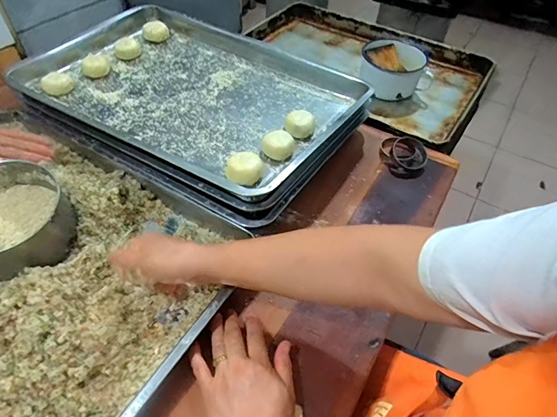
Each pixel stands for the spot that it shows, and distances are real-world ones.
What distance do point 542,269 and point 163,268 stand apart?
1.194ft

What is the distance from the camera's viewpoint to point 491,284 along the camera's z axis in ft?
0.854

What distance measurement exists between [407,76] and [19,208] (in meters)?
0.776

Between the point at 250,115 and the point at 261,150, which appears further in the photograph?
the point at 250,115

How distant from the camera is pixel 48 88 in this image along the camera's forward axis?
71.6cm

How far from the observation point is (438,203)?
645 mm

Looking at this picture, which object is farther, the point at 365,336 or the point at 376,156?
the point at 376,156

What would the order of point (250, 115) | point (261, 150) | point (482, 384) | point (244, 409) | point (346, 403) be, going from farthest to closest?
point (250, 115) → point (261, 150) → point (346, 403) → point (244, 409) → point (482, 384)

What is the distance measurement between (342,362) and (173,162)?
1.136ft

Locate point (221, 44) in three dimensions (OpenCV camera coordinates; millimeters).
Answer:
(-125, -364, 841)

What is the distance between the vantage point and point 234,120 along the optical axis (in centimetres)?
68.8

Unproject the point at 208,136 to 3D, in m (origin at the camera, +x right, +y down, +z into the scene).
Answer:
(-0.120, -0.123, 0.653)

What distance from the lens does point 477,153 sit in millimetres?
1656

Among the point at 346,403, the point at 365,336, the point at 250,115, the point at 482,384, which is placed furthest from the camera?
the point at 250,115

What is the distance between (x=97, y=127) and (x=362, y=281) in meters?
0.466

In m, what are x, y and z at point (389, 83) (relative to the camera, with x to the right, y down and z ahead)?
(0.255, -0.287, 0.877)

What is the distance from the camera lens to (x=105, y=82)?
763 mm

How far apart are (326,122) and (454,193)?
3.424 feet

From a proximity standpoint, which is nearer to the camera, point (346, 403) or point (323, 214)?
point (346, 403)

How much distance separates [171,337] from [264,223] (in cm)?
19.4

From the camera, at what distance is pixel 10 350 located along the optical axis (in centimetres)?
42.5

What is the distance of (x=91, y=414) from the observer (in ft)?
1.341

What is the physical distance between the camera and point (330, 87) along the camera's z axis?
0.761m
